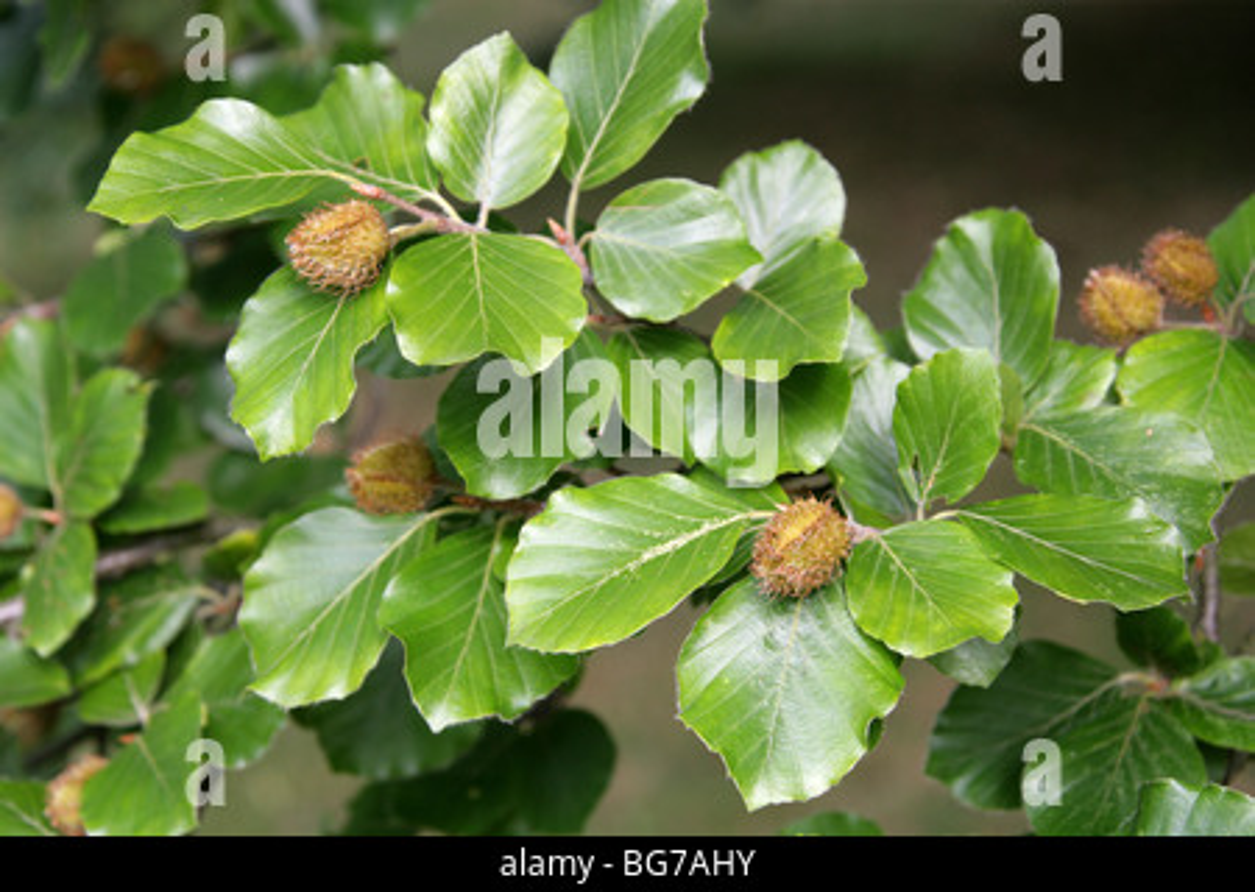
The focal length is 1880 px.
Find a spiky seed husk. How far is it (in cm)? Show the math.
Location: (801, 547)
Opposite edges: (759, 583), (838, 514)
Size in pixels = sqrt((838 - 759)^2 + (583 - 514)^2) = 105 px
Actual size ≈ 2.1 cm
Distance from the camera = focal length * actual size / size in pixels = 1880 * 2.1 / 105 = 37.6 cm
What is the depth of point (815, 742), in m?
0.36
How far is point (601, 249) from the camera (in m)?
0.40
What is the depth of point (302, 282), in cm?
39.1
